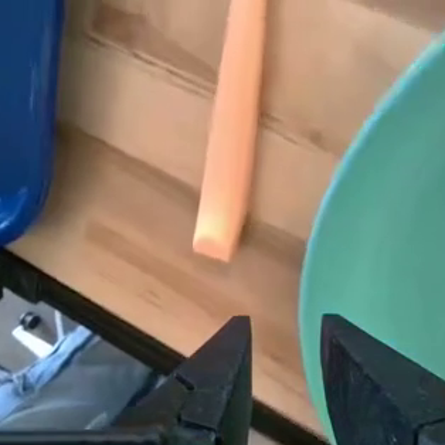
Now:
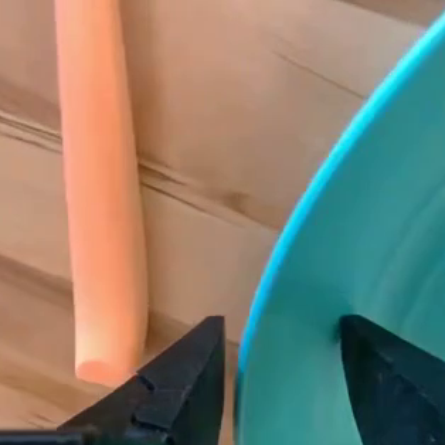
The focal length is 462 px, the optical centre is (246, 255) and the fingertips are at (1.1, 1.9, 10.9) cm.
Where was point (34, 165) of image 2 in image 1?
[190, 106]
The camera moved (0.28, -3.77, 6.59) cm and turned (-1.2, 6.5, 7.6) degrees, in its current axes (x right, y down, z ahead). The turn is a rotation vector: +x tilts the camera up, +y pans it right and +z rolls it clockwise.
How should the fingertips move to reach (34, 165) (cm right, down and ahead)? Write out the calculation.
In image 1: (190, 106)
Lens distortion: small
Corrected for the turn = (190, 106) rotated by (1.2, -6.5, -7.6) degrees = (115, 104)
Parallax in x = 115 - 34 = 81 px
Pixels from centre = 115 - 246 = -131 px
Depth = (focal length * move right - pixels from centre * move ahead) / parallax = (462 * 0.28 - (-131) * 6.59) / 81 = (129.36 - (-863.29)) / 81 = 992.65 / 81 = 12.3 cm
Right of the camera = (x - centre x) * depth / focal length = (34 - 246) * 12.3 / 462 = -5.6 cm
Down from the camera = (y - centre y) * depth / focal length = (165 - 255) * 12.3 / 462 = -2.4 cm
Offset = (right, down, depth) - fingertips = (-5.6, -2.4, 12.3) - (1.1, 1.9, 10.9) = (-6.7, -4.3, 1.4) cm
Is that point where the fingertips would close? no
